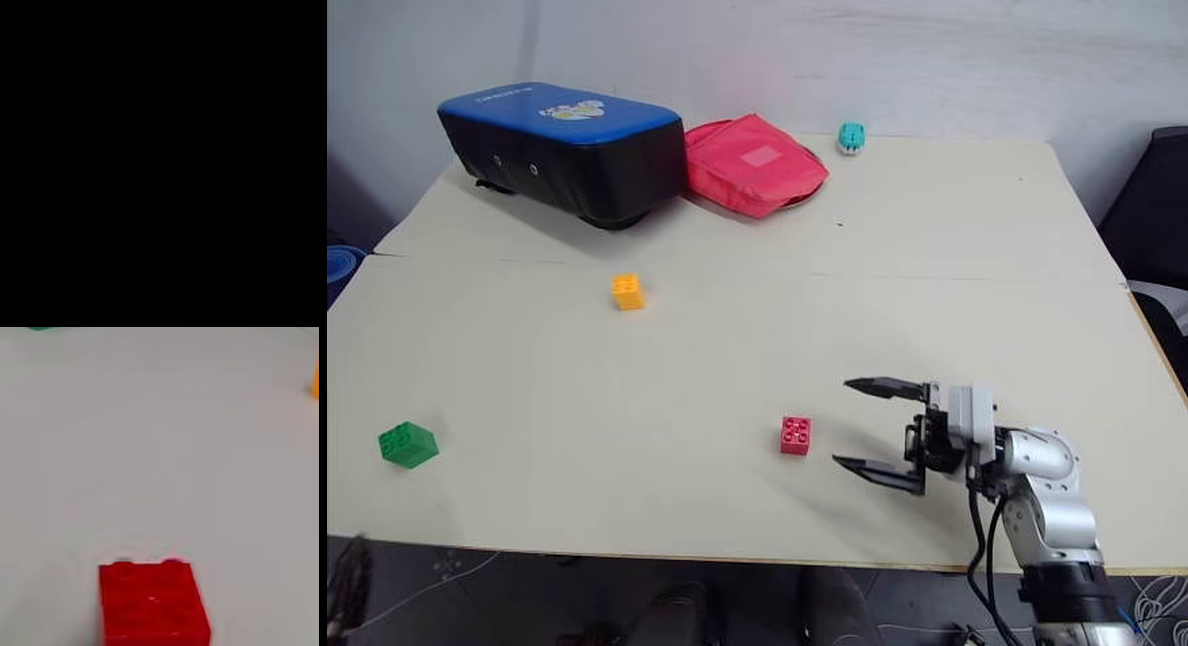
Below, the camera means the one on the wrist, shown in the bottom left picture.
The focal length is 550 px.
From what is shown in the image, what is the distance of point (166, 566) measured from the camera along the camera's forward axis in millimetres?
183

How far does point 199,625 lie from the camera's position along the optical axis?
0.16 meters

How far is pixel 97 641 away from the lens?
19.4 cm

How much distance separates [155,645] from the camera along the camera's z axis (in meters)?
0.16

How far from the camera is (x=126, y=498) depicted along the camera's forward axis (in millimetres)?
283

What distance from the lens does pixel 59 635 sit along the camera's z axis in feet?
0.66

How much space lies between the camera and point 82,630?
8.08 inches
